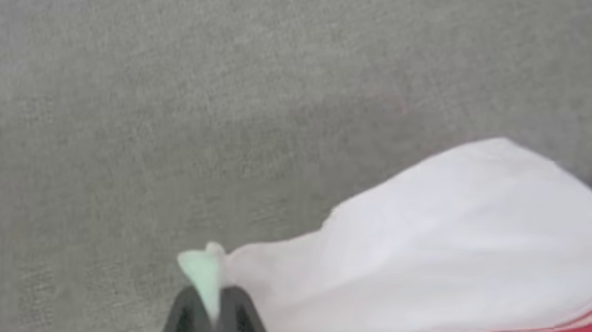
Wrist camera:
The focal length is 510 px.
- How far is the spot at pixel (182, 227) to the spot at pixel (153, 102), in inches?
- Approximately 2 in.
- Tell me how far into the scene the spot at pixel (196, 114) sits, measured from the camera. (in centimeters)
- Approximately 23 cm.
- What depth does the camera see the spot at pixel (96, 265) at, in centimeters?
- Approximately 22 cm.
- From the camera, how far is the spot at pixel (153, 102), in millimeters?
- Approximately 234 mm.
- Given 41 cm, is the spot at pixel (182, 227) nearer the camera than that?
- Yes.
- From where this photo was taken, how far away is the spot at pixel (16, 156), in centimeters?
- Approximately 22 cm.
